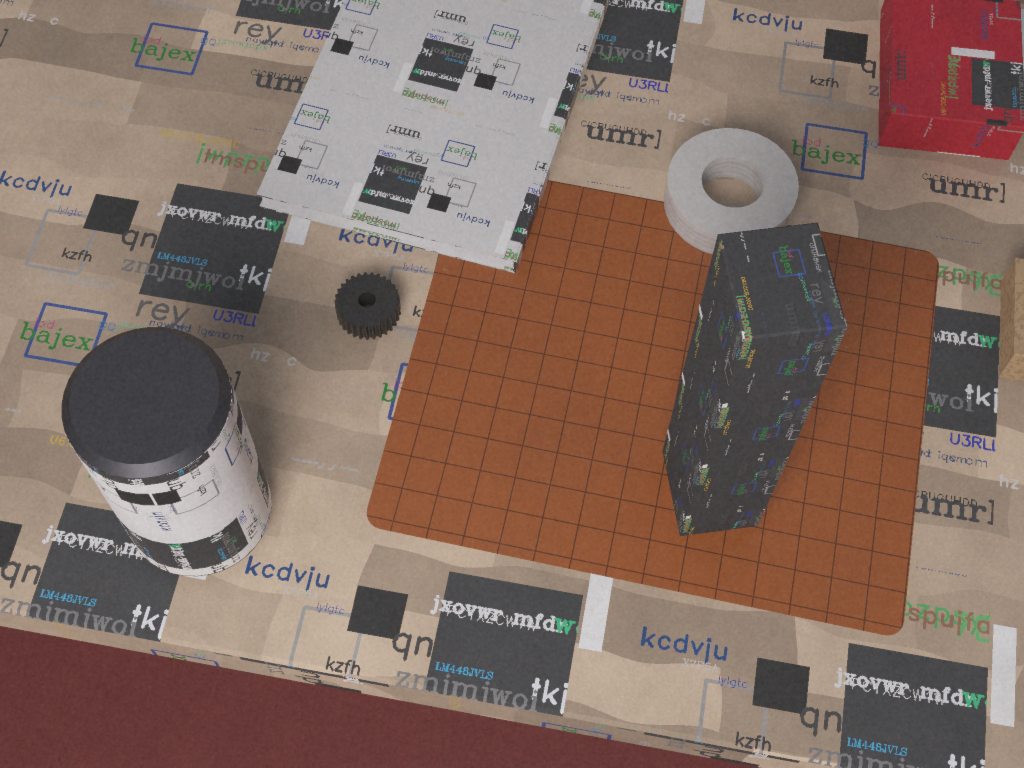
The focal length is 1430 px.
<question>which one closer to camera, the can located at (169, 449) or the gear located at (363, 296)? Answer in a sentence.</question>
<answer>The can is nearer the lens.</answer>
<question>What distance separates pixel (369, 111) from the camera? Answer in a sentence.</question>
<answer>That's 76 centimetres.</answer>
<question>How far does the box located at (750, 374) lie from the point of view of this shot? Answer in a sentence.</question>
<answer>I'd estimate 52 centimetres.</answer>
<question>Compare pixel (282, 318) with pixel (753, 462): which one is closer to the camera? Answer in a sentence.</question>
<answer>The nearer one is pixel (753, 462).</answer>
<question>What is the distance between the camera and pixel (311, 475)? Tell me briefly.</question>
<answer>Around 68 centimetres.</answer>
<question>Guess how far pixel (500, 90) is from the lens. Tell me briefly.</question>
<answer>Close to 76 centimetres.</answer>
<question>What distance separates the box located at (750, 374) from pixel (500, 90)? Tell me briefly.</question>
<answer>~30 centimetres</answer>
